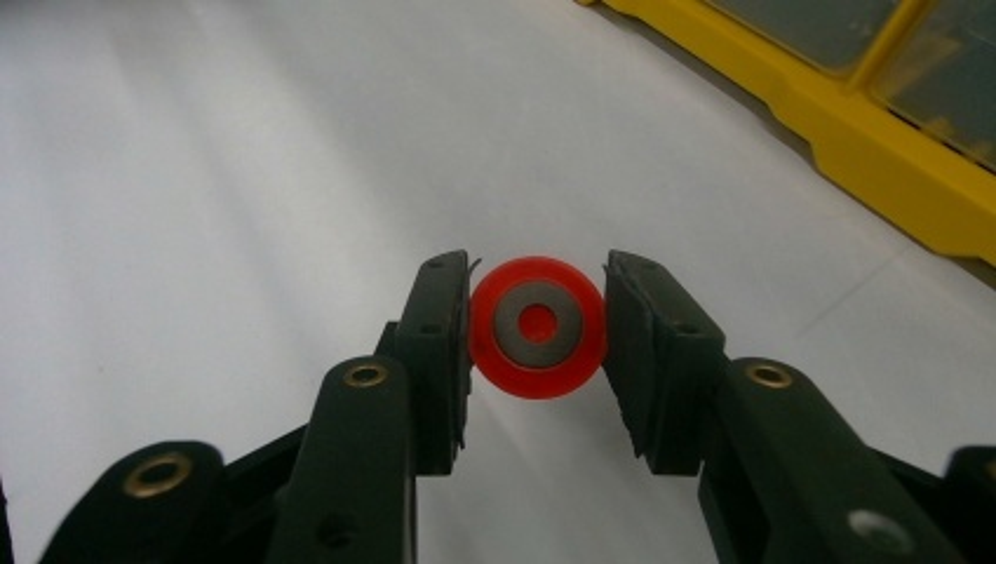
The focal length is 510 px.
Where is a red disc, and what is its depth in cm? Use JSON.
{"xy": [529, 381], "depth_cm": 8.6}
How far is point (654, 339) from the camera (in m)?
0.074
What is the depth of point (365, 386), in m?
0.067
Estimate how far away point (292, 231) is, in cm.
17.9
